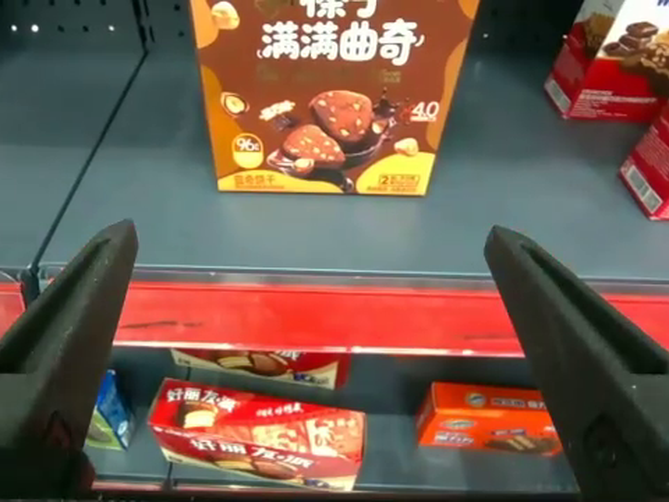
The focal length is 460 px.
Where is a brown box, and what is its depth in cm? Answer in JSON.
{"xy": [329, 74], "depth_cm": 23.9}
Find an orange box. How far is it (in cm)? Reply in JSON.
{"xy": [474, 417], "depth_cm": 54.2}
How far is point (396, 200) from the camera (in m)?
0.30
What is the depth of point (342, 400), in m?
0.64
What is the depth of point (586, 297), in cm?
9.2
